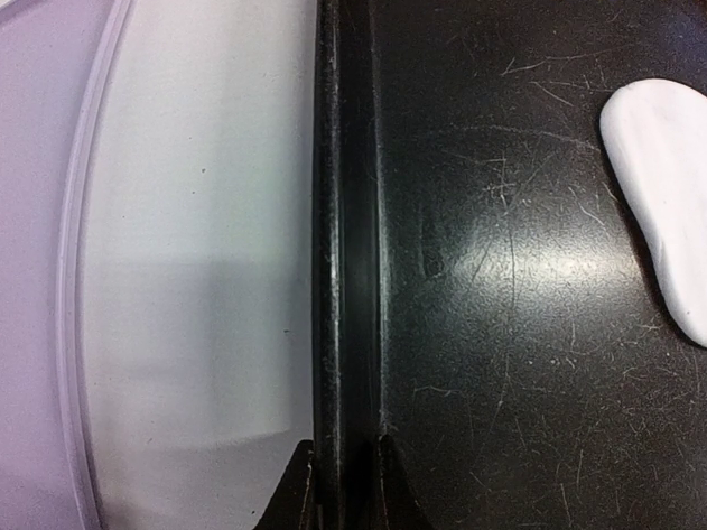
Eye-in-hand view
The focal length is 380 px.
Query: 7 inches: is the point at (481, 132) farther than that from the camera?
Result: no
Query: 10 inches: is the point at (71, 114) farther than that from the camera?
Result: no
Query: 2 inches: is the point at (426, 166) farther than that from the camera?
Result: yes
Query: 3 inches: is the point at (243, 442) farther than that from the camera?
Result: yes
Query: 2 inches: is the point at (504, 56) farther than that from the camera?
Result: yes
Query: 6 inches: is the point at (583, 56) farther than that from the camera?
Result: no
